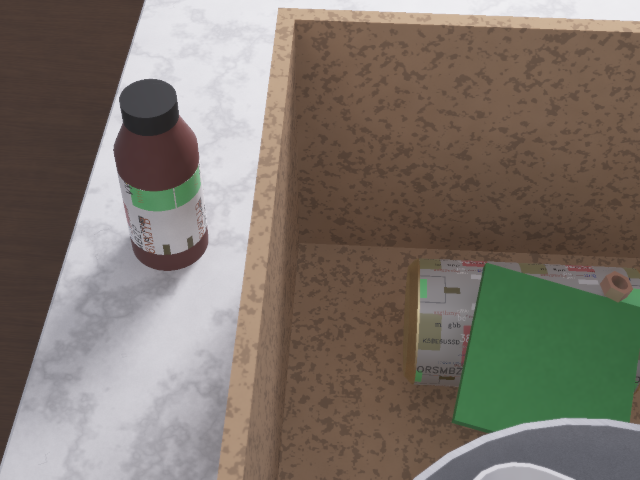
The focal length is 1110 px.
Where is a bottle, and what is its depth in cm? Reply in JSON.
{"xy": [160, 178], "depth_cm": 59.2}
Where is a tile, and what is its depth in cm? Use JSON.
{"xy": [545, 354], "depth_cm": 52.8}
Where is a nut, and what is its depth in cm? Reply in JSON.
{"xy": [616, 286], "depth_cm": 55.1}
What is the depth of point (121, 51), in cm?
190.5
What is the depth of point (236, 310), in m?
0.634
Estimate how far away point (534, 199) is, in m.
0.621
